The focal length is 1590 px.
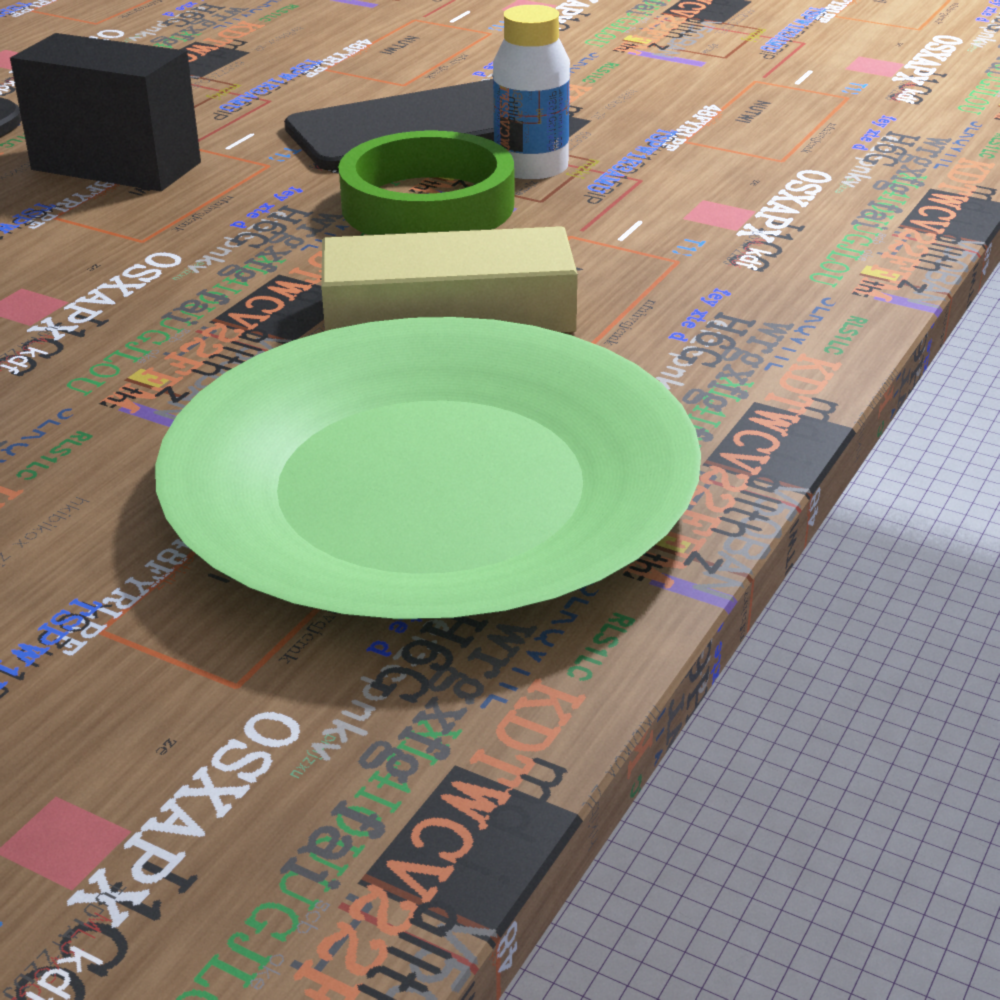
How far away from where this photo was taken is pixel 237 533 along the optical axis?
0.600m

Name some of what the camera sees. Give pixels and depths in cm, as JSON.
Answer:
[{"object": "plate", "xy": [428, 467], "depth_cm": 65.2}]

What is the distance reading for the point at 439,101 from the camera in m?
0.972

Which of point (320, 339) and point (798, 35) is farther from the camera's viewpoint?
point (798, 35)

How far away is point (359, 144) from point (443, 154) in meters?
0.058

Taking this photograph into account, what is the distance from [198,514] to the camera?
1.983 ft

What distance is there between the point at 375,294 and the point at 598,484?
0.160 metres

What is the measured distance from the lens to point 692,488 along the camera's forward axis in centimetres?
60.9

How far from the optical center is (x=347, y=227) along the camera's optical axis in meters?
0.847

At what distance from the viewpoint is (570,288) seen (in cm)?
73.5

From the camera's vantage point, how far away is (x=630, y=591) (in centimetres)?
59.0

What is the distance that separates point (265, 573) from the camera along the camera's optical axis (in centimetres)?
57.4

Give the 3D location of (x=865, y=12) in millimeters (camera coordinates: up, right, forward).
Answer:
(344, 258, 1125)

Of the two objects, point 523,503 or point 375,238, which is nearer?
point 523,503

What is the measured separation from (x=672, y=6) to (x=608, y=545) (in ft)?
2.195

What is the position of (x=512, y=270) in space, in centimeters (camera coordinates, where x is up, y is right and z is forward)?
(10.5, 0.6, 73.2)

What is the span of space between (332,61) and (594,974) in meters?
0.836

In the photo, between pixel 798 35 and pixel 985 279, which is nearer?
pixel 985 279
